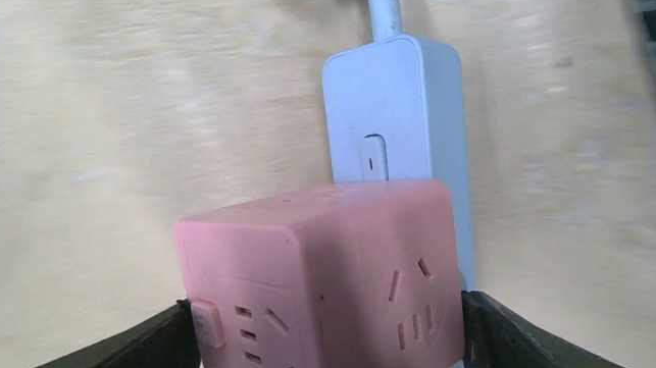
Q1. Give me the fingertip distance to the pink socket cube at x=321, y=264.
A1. 63 mm, roughly.

